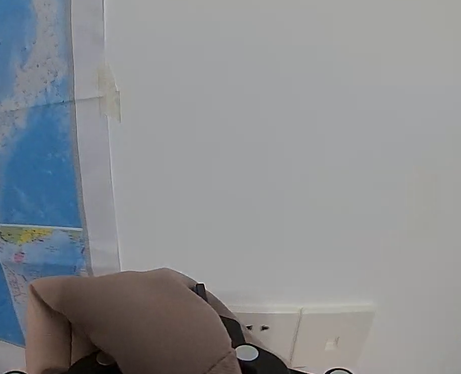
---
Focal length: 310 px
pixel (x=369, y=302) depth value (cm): 29.3
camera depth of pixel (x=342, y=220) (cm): 27.4
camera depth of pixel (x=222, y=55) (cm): 24.2
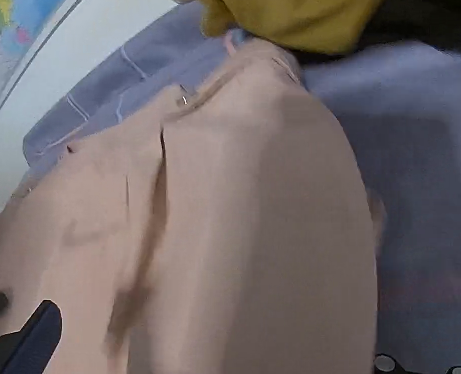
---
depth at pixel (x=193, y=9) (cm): 31.7
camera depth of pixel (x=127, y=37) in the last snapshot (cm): 37.6
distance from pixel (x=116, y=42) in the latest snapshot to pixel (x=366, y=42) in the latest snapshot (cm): 34.8
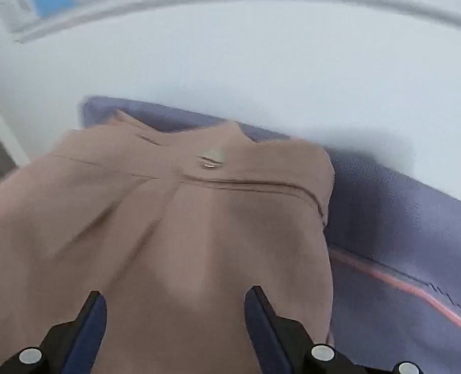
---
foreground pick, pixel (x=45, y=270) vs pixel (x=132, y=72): pixel (x=45, y=270)
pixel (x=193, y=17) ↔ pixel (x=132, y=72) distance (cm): 10.0
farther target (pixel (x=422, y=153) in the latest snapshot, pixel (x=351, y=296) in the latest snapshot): pixel (x=351, y=296) in the latest snapshot
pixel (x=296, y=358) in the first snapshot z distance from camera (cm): 30.4
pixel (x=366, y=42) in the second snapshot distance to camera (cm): 16.0
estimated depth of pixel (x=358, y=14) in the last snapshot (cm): 11.4
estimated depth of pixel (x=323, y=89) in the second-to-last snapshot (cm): 17.3
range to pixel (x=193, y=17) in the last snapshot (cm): 17.2
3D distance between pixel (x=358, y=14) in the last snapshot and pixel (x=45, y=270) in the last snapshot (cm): 20.8
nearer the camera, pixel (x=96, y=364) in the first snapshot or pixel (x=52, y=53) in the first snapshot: pixel (x=96, y=364) in the first snapshot
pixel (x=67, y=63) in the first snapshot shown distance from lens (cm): 24.0
